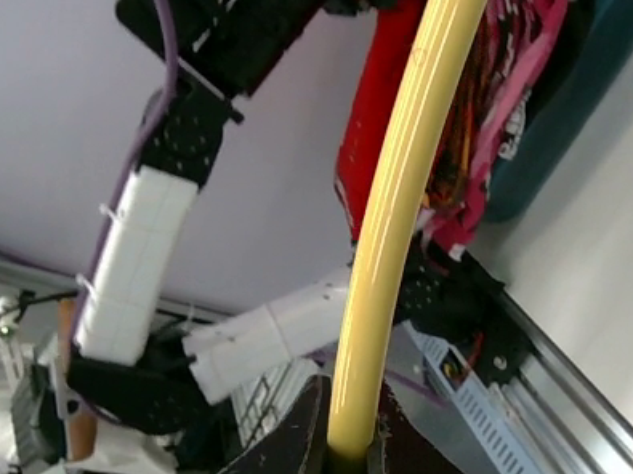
Judge whether the point at <167, 405> lies more than 90 cm away from the camera. Answer yes or no.
no
Say the depth of the point at <90, 380>.
approximately 54.8 cm
Work out how far the point at <303, 453> is from the point at <487, 324>.
approximately 61.1 cm
what is distance of the point at <409, 157> to the camera
approximately 8.2 cm
Could you check if the point at <303, 453> is closer to the camera than 14 cm? Answer yes or no.
yes
Which is closer to where the photo was taken from, the point at <193, 32> or the point at <516, 285>?
the point at <193, 32>
Could you estimate how far the point at <487, 324> is from the camera?
approximately 66.8 cm
How far is it from the point at <516, 285> over to the point at <90, 380>?
approximately 43.0 cm
